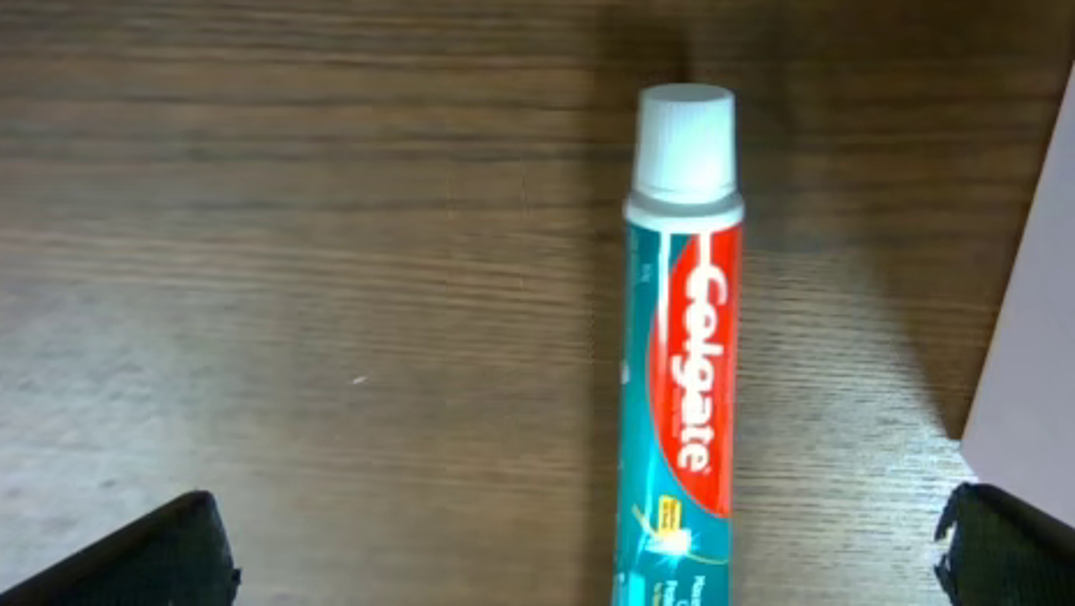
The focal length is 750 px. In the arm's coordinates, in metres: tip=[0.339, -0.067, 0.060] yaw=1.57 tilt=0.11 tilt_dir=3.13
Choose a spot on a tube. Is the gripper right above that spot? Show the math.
Tube: pixel (683, 207)
Where the gripper would land: (591, 309)
Offset right in the image ≈ 0.016 m
Offset up in the image ≈ 0.029 m
Image right, in the arm's axes = (cos(yaw), sin(yaw)) = (cos(1.57), sin(1.57)) = (0.001, 1.000)
Image up, in the arm's axes = (-sin(yaw), cos(yaw)) = (-1.000, 0.001)
Move = offset right × image right + offset up × image up = 0.016 × (0.001, 1.000) + 0.029 × (-1.000, 0.001) = (-0.029, 0.016) m
Goal = tip + move = (0.339, -0.067) + (-0.029, 0.016) = (0.310, -0.051) m
Distance to move = √((-0.029)² + 0.016²) = 0.033 m
Lined up (within 0.02 m)? 0.033 ≥ 0.02, so no
